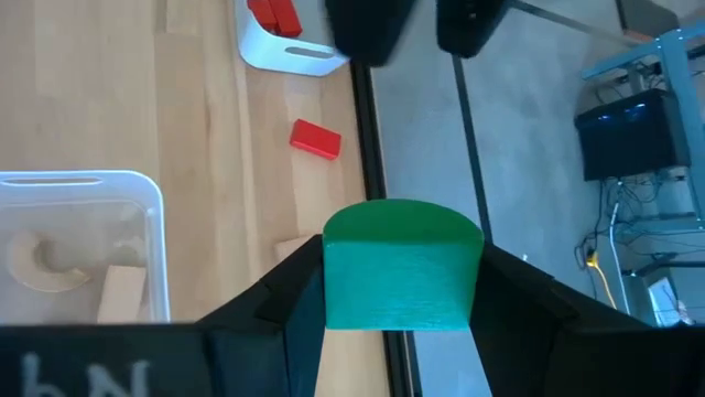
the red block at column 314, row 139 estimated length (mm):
62
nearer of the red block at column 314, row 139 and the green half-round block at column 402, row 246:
green half-round block
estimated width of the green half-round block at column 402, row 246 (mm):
38
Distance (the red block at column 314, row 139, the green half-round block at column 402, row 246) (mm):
363
